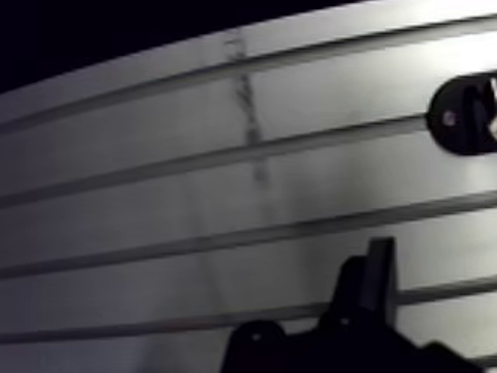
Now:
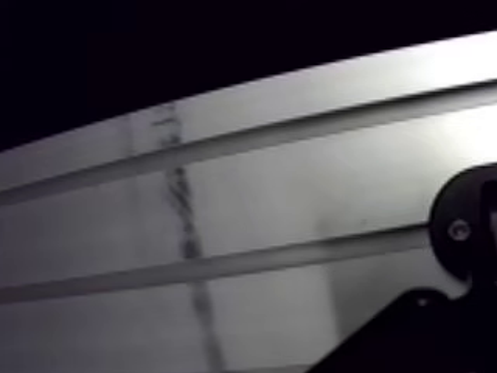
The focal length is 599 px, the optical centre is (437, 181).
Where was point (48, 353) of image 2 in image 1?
[127, 226]
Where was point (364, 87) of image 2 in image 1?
[380, 20]
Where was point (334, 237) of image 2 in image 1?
[363, 123]
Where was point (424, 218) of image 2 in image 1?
[425, 110]
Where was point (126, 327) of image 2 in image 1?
[198, 197]
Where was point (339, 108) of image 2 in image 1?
[365, 34]
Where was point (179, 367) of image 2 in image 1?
[241, 224]
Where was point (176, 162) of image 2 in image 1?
[240, 72]
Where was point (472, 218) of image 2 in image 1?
[458, 110]
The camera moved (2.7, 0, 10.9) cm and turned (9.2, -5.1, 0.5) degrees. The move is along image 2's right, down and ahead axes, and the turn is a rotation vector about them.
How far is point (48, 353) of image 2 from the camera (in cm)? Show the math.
Same point in image 1: (127, 226)
Lens distortion: too large to triangulate
Depth by eye ≈ 24.4 cm
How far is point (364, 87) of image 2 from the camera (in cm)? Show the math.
Same point in image 1: (380, 20)
Lens distortion: small
Without the rotation = (380, 20) rotated by (-9.2, 5.1, -0.5) degrees = (434, 120)
Disparity in x = 434 − 364 = 70 px
Pixels from centre = 434 − 437 = -3 px
Depth = (focal length × move right − pixels from centre × move ahead) / disparity = (599 × 2.7 − (-3) × 10.9) / 70 = (1617.3 − (-32.7)) / 70 = 1650 / 70 = 23.6 cm
